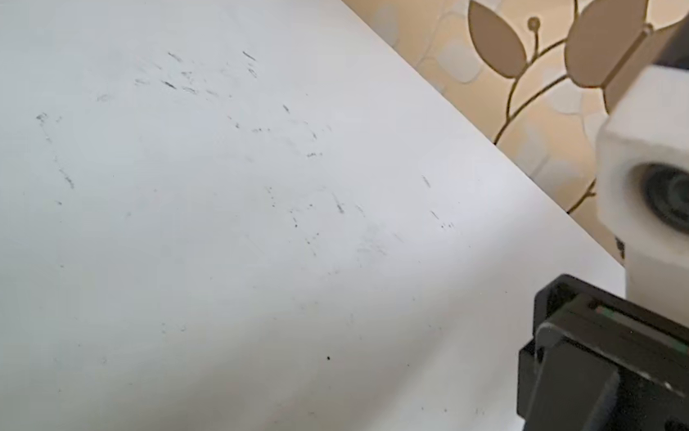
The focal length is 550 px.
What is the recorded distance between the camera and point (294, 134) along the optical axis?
19.59 inches

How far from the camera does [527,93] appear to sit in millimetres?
678

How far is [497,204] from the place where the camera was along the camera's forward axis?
56.6 centimetres

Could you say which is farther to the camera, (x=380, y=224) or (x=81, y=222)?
(x=380, y=224)

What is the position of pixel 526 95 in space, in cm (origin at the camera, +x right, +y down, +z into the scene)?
(23.8, -14.8, 67.9)

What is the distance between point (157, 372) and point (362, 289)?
14.2 cm

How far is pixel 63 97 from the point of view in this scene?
41.9 centimetres

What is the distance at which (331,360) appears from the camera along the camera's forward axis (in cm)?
35.9

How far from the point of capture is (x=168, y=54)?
49.8 cm

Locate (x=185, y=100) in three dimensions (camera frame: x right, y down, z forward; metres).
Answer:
(-0.113, -0.083, 0.469)

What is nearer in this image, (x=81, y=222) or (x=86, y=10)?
(x=81, y=222)

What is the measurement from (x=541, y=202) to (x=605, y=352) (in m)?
0.512

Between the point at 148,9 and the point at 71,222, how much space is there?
0.238 m

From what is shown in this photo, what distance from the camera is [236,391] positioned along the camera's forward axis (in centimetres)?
32.5

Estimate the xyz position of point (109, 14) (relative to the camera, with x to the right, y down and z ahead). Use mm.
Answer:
(-175, -150, 501)

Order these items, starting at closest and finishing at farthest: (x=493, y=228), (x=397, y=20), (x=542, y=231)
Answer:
(x=493, y=228) → (x=542, y=231) → (x=397, y=20)

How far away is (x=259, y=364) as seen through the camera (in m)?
0.340

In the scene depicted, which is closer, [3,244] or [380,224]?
[3,244]

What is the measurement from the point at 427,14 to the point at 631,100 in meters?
0.687

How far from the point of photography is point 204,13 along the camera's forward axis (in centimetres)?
56.3

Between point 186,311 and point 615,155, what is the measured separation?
0.963ft

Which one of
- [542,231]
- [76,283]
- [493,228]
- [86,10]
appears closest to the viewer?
[76,283]

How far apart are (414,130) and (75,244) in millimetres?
339
